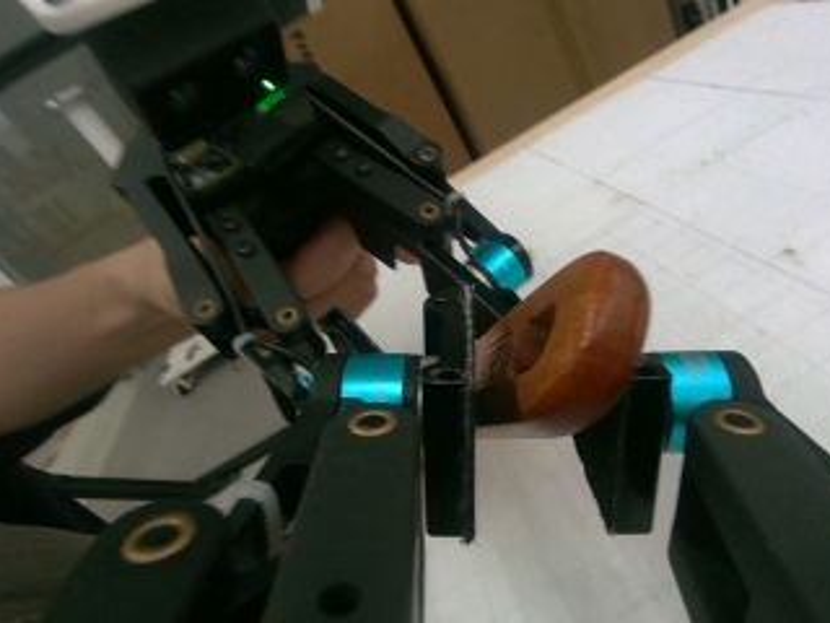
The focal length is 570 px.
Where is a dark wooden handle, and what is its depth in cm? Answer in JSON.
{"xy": [558, 351], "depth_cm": 7.6}
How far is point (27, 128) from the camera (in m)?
2.229
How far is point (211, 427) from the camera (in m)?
1.897
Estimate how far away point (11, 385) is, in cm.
32.1
